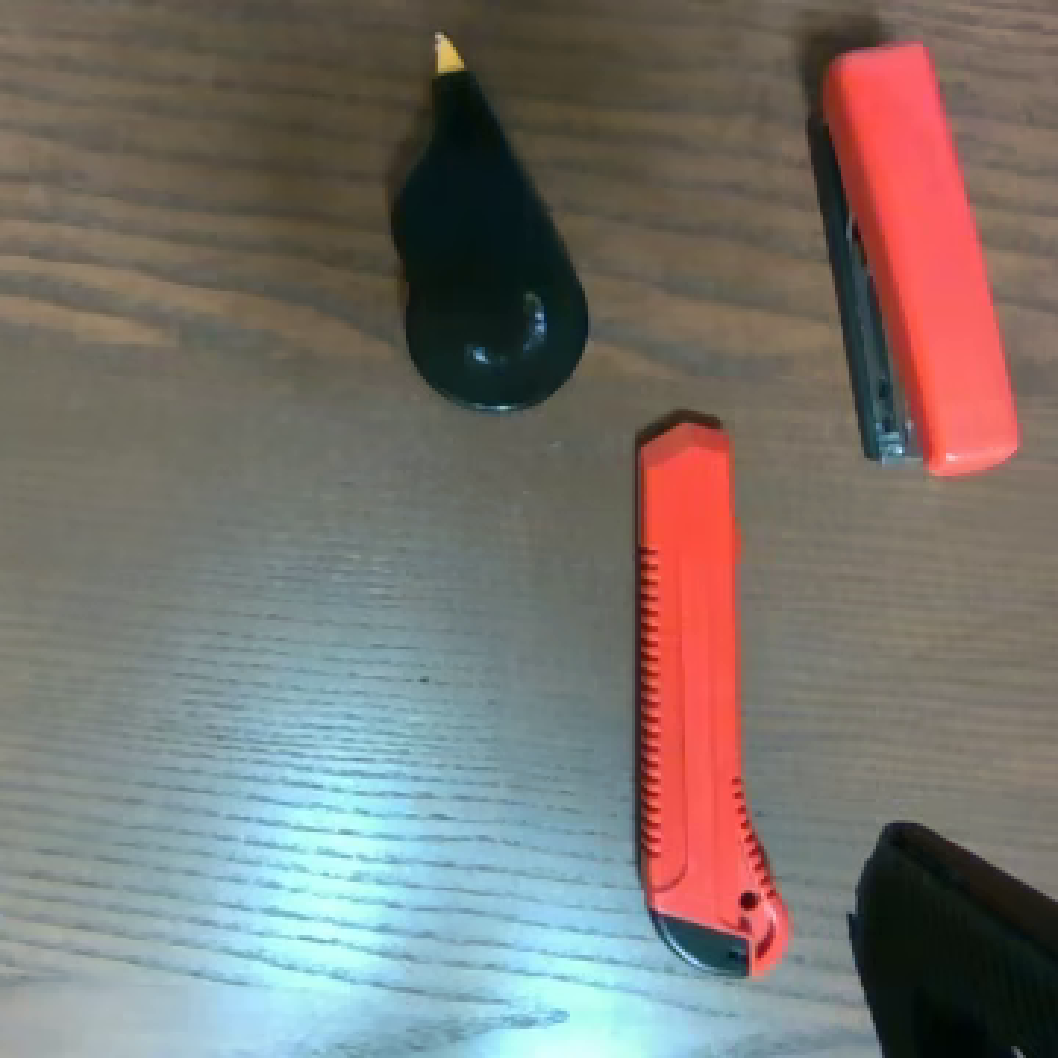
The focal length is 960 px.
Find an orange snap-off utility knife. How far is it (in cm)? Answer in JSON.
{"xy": [715, 900], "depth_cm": 25.3}
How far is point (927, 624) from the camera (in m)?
0.263
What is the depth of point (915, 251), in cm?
21.9
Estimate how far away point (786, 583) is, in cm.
26.3
